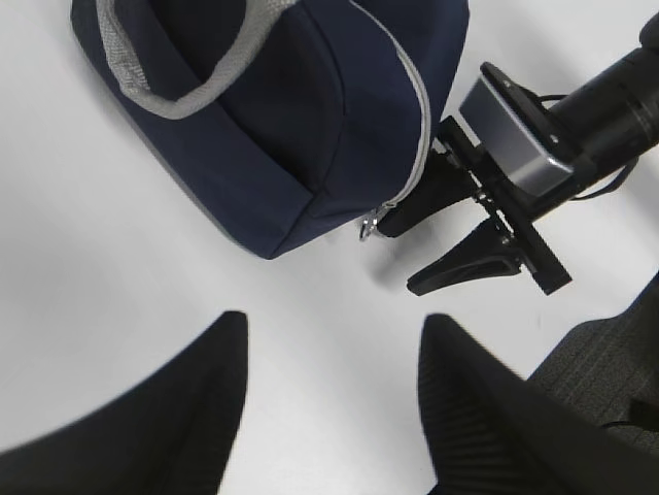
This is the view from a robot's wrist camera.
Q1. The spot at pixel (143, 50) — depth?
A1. around 28.9 cm

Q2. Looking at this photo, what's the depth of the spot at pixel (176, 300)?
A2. around 37.8 cm

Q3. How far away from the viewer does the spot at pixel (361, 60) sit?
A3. around 21.8 cm

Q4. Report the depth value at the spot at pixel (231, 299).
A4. around 38.5 cm

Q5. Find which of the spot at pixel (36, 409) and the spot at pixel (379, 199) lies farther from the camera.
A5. the spot at pixel (36, 409)

